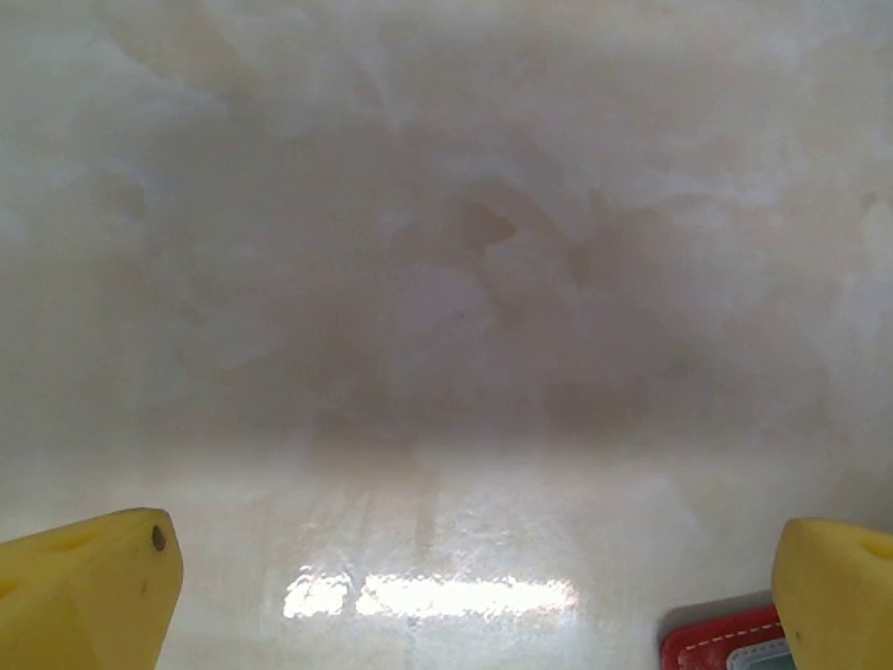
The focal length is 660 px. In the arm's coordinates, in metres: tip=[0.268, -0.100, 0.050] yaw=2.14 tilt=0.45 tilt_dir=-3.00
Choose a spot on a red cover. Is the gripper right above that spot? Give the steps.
Red cover: pixel (697, 649)
Where the gripper would land: (438, 466)
Offset right in the picture ~ 0.055 m
Offset up in the picture ~ -0.041 m
Picture right, in the arm's axes = (cos(yaw), sin(yaw)) = (cos(2.14), sin(2.14)) = (-0.539, 0.842)
Picture up, in the arm's axes = (-sin(yaw), cos(yaw)) = (-0.842, -0.539)
Move = offset right * picture right + offset up * picture up = 0.055 * (-0.539, 0.842) + (-0.041) * (-0.842, -0.539) = (0.005, 0.068) m
New position = tip + move = (0.268, -0.100) + (0.005, 0.068) = (0.273, -0.032) m
Length of the move = sqrt(0.005**2 + 0.068**2) = 0.068 m
Lined up (within 0.02 m)? 0.068 >= 0.02, so no
